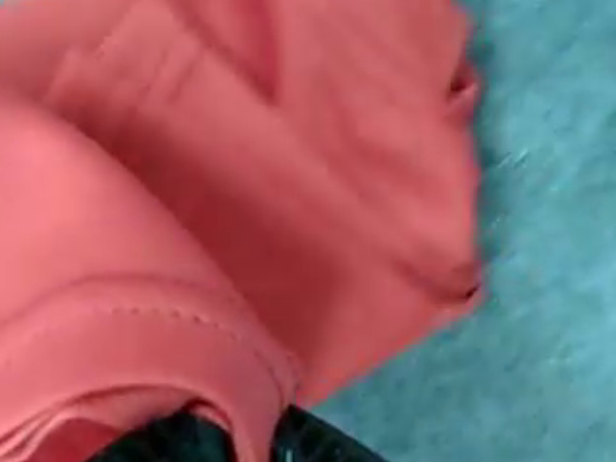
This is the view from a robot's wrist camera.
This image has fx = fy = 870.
> Identify whichever of the spot at <511, 280> and the red shirt near <66, 193> lies farther from the camera.
The spot at <511, 280>.
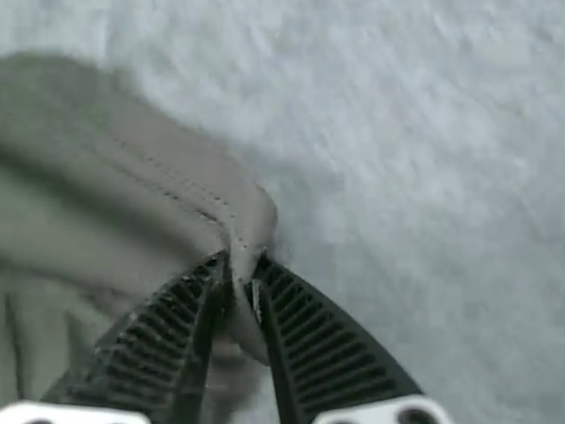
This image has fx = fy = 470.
> Identify whichever of the spot at <309, 414> and the spot at <417, 217> lies farther from the camera.
The spot at <417, 217>.
